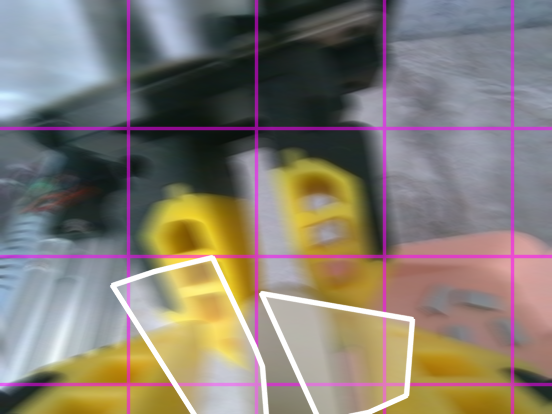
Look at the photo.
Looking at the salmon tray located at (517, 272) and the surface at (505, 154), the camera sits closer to the salmon tray located at (517, 272).
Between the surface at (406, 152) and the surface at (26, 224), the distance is forty-four centimetres.
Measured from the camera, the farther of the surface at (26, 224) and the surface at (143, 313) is the surface at (26, 224).
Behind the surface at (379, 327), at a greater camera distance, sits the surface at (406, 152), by thirty-one centimetres.
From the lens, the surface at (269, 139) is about eight centimetres away.
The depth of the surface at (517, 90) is forty-five centimetres.
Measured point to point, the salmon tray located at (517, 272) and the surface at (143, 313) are thirty-two centimetres apart.
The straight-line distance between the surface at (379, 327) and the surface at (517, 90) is fifty-one centimetres.
